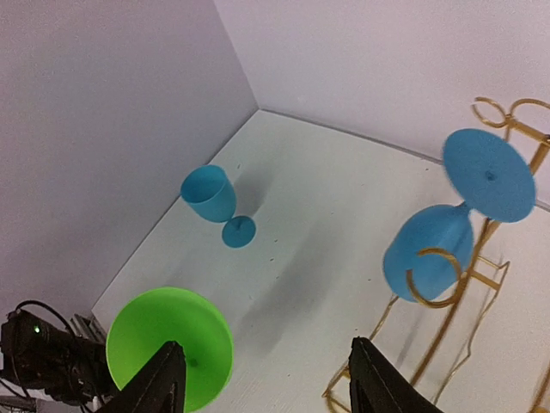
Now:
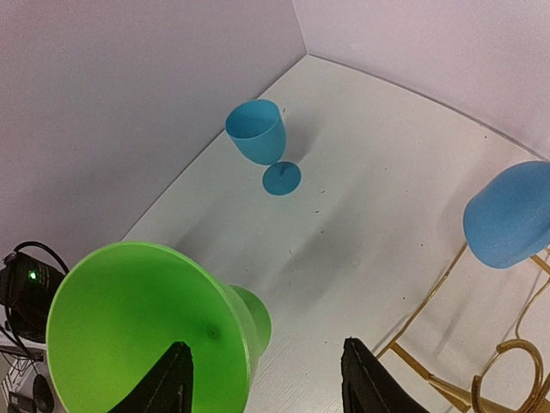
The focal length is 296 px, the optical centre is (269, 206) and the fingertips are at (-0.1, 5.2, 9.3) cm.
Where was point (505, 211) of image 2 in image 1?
[411, 254]
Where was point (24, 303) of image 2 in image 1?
[31, 353]
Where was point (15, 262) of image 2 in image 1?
[19, 319]
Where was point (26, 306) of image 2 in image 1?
[32, 356]
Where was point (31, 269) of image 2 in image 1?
[35, 324]
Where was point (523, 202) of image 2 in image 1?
[423, 245]
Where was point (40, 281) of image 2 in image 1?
[43, 335]
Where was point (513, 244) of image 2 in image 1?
[421, 282]
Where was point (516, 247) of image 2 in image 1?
[424, 284]
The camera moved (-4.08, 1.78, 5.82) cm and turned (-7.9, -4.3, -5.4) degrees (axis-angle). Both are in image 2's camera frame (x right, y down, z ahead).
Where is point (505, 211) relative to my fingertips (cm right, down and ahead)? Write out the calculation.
Same point in image 1: (411, 254)
Lens distortion: too large to triangulate
Depth by eye ≈ 18.0 cm
Right of the camera ≈ 18.5 cm
Down from the camera ≈ 0.3 cm
From the fingertips = (right, down, depth) - fingertips = (18.5, 0.3, 18.0) - (-0.1, 5.2, 9.3) = (18.6, -4.9, 8.7) cm
Would the fingertips close on that exact spot? no
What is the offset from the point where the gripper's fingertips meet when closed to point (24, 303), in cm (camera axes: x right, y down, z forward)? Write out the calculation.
Same point in image 1: (31, 353)
Lens distortion: too large to triangulate
Depth by eye ≈ 20.2 cm
Right of the camera ≈ -23.1 cm
Down from the camera ≈ 9.1 cm
From the fingertips = (right, down, depth) - fingertips = (-23.1, 9.1, 20.2) - (-0.1, 5.2, 9.3) = (-23.0, 3.9, 10.9) cm
Would the fingertips close on that exact spot? no
